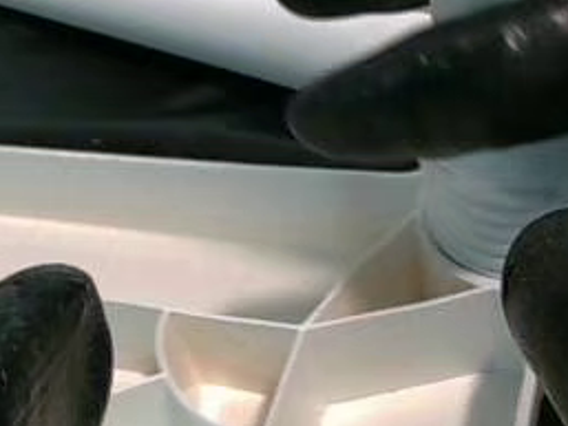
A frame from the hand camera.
[INFO] the spot at pixel x=524, y=265 camera depth: 10.2 centimeters
[INFO] the spot at pixel x=449, y=32 vs the spot at pixel x=381, y=416 farther: The spot at pixel x=381, y=416
[INFO] farther object (the spot at pixel x=23, y=54 | the spot at pixel x=200, y=343): The spot at pixel x=23, y=54
[INFO] the spot at pixel x=177, y=323 camera range: 22.9 centimeters
[INFO] depth reading for the spot at pixel x=255, y=385: 22.2 centimeters
